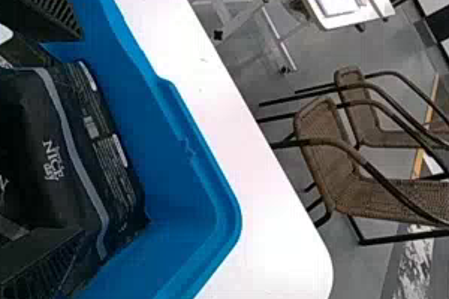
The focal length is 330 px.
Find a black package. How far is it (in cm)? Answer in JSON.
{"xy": [45, 120], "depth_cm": 17.7}
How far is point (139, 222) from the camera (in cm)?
24.8
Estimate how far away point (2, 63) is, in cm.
20.1
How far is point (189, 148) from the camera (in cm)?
22.5
